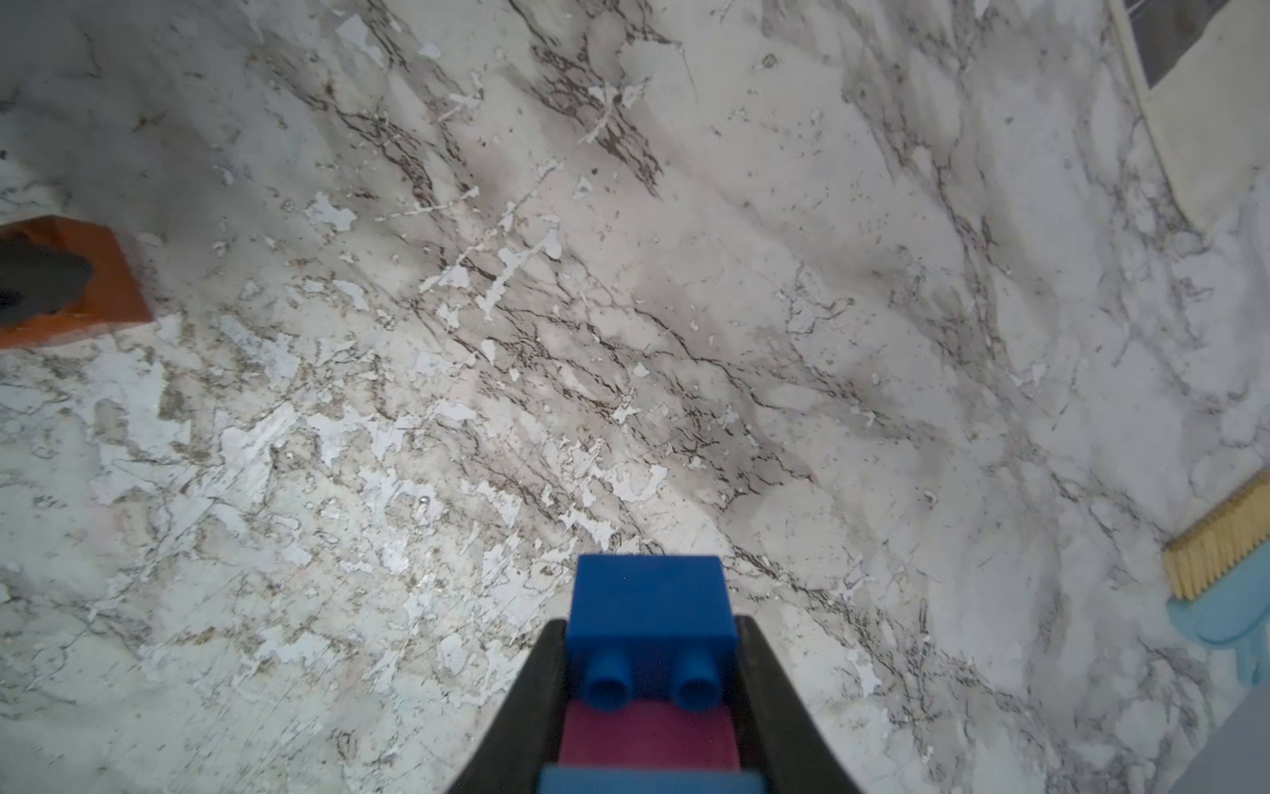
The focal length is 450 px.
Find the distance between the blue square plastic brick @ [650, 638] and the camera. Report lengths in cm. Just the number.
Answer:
7.7
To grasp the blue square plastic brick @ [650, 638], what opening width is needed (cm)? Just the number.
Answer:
3.0
